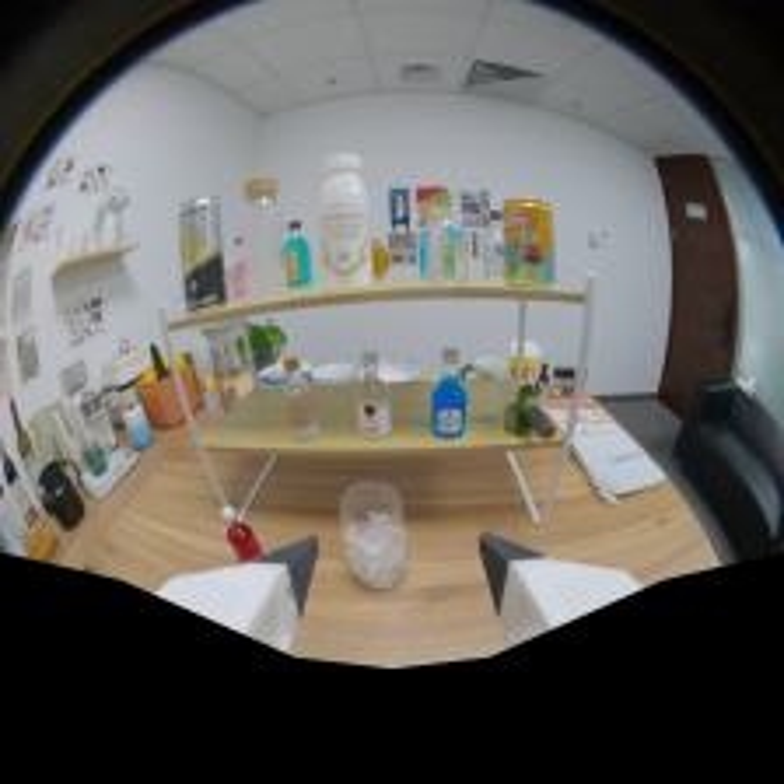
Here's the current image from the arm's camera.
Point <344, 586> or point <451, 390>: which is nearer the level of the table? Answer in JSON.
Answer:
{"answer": "point <344, 586>"}
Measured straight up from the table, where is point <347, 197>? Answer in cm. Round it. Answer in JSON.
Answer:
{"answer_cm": 42}
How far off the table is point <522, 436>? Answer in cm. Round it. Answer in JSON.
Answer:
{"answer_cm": 16}
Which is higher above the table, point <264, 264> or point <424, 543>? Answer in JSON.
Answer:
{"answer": "point <264, 264>"}
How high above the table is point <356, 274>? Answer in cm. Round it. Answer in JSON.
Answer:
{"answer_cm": 34}
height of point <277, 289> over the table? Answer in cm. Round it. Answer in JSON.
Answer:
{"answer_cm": 34}
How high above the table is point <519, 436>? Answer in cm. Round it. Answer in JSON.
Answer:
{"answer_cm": 16}
